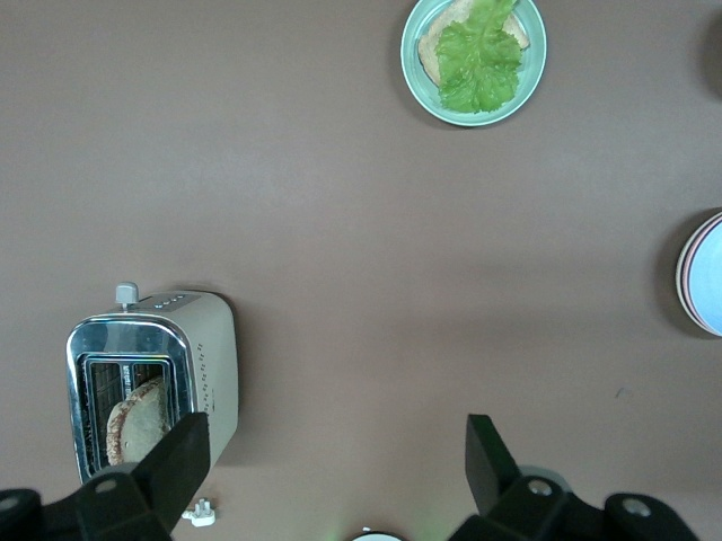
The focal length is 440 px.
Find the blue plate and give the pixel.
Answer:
(711, 284)

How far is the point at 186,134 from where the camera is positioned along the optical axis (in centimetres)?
63.9

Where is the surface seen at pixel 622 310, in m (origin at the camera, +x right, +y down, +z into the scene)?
(0.393, 0.054, 0.663)

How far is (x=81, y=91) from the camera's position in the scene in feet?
2.076

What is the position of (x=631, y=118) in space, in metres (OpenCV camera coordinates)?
(0.382, -0.224, 0.620)

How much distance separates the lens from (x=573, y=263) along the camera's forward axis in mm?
653

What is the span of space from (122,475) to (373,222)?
1.842 feet

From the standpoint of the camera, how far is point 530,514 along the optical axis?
94mm

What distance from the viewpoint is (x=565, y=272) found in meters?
0.655

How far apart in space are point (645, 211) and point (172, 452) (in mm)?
713

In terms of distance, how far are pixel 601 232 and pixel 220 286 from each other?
58.1 centimetres

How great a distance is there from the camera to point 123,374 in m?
0.517

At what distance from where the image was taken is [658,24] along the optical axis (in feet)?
1.969

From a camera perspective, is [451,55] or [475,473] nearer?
[475,473]

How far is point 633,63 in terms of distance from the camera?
1.996ft

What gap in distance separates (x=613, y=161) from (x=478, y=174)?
0.639 ft

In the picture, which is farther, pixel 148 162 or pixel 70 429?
pixel 70 429

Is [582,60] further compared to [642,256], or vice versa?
[642,256]
